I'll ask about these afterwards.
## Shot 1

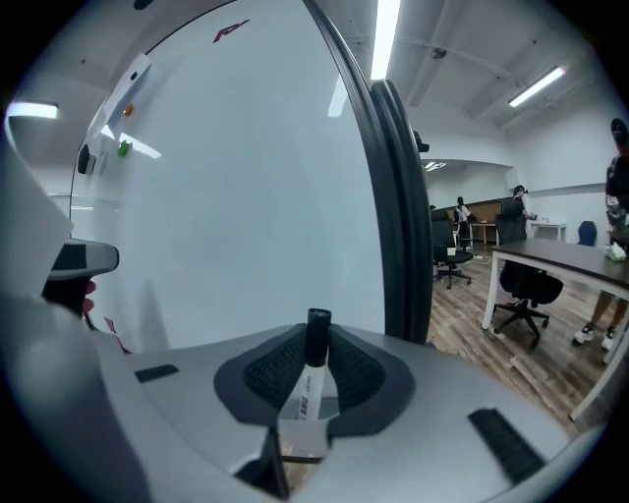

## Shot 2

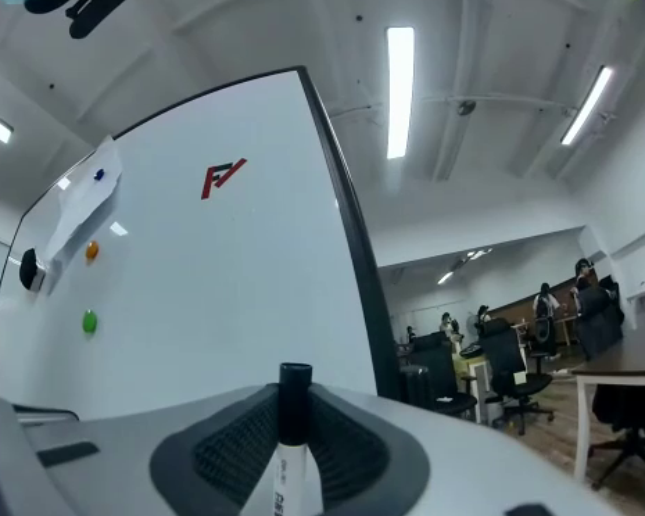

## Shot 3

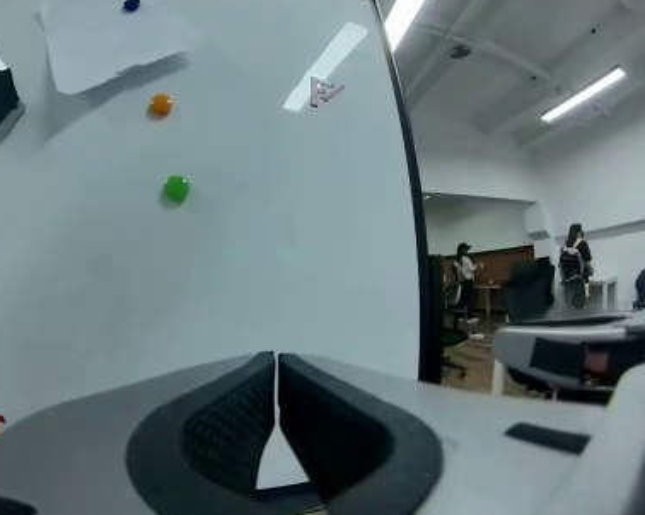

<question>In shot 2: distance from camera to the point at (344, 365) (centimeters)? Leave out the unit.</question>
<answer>15.8</answer>
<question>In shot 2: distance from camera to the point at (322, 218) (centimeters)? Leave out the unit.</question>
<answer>21.6</answer>
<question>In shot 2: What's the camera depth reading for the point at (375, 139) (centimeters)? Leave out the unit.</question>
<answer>279.2</answer>
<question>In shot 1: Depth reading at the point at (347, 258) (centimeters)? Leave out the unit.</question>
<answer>12.9</answer>
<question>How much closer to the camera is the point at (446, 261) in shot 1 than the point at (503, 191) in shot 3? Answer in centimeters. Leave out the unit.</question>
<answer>227.5</answer>
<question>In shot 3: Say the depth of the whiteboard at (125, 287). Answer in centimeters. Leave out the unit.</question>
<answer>23.9</answer>
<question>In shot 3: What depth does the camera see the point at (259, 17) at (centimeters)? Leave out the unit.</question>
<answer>31.8</answer>
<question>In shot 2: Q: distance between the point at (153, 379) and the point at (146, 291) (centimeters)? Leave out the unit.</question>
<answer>9.8</answer>
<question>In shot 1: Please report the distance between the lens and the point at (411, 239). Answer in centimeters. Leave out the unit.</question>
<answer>10.6</answer>
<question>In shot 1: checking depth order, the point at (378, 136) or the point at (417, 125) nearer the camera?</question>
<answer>point at (378, 136)</answer>
